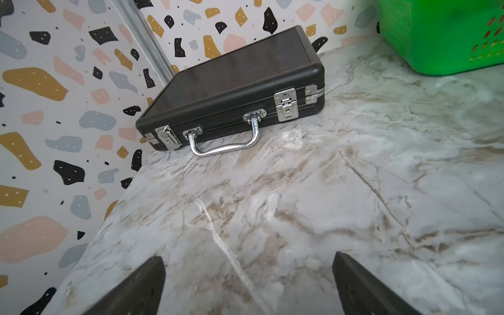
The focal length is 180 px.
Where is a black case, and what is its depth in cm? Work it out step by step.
Pixel: (231, 85)
Edge pixels: (141, 133), (321, 63)
Span in pixels = sqrt((321 - 141)^2 + (133 - 63)^2) = 193 px
True span: about 28.6 cm
Distance from the camera = focal length * true span / span in pixels = 180 * 28.6 / 193 = 26.7 cm
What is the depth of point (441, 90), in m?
0.21
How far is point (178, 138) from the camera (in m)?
0.29
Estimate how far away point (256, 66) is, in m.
0.28
